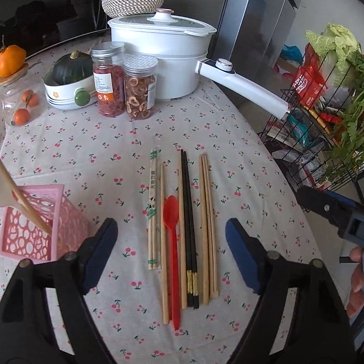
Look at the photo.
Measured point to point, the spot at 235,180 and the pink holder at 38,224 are 11.5 inches apart.
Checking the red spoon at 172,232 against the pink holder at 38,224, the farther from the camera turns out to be the red spoon.
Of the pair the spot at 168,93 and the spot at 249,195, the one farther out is the spot at 168,93.
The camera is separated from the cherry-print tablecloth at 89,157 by 10.1 inches.
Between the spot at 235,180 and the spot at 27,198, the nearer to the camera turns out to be the spot at 27,198.
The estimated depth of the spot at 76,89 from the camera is 9.8 inches.
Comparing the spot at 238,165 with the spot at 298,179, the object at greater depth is the spot at 298,179.
